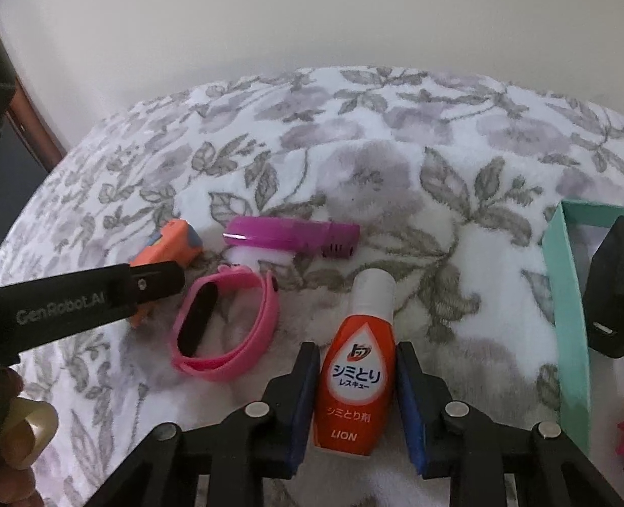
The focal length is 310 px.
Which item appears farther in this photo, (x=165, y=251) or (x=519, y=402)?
(x=165, y=251)

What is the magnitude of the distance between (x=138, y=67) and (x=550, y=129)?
66.3 centimetres

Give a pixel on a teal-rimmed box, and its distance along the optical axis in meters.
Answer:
(570, 298), 0.091 meters

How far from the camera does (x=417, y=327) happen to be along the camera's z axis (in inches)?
5.05

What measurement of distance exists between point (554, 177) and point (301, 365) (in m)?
0.18

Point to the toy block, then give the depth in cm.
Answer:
(172, 239), 16.9 cm

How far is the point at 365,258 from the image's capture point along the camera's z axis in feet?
0.51

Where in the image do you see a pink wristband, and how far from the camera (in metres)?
(226,318), 0.158 metres

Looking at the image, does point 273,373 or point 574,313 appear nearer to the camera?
point 574,313

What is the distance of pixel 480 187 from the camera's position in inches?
6.32

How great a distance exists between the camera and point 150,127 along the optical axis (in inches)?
14.70

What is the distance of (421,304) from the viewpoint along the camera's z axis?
0.13 meters

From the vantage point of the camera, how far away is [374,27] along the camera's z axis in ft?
0.90

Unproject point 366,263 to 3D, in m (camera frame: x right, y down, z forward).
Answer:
(0.027, 0.005, 0.154)

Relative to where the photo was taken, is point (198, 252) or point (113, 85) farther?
point (113, 85)

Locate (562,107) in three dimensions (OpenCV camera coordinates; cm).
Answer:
(22.2, -14.0, 19.2)

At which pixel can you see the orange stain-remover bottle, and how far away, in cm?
(355, 368), 10.0 cm

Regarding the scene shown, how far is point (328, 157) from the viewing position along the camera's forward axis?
202mm

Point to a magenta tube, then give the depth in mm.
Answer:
[291,234], 166 mm

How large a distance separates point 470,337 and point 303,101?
25.5cm

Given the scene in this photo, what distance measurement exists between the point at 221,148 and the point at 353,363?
23.0 centimetres

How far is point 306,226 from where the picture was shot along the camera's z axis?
16.7cm
